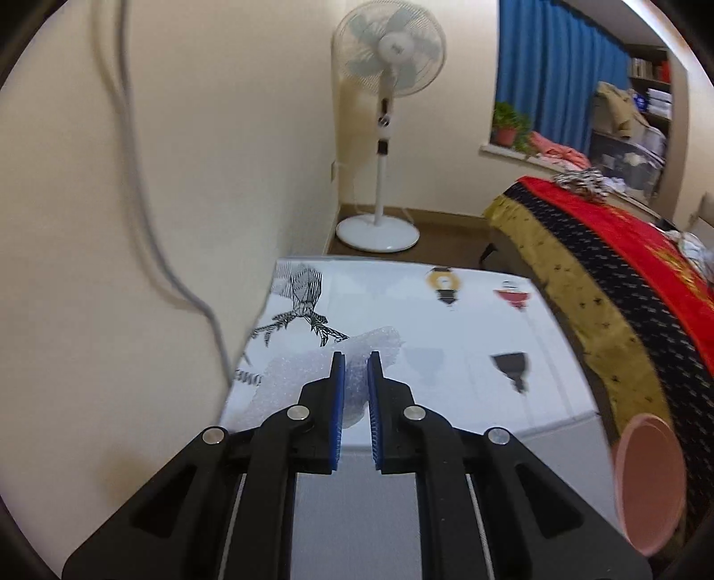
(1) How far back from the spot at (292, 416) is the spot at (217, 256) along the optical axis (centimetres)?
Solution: 18.2
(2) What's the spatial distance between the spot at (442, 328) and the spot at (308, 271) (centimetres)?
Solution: 23.5
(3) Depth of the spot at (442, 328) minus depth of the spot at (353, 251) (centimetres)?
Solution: -80.3
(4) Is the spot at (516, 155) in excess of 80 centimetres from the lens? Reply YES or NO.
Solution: YES
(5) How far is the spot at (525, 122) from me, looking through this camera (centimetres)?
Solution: 131.2
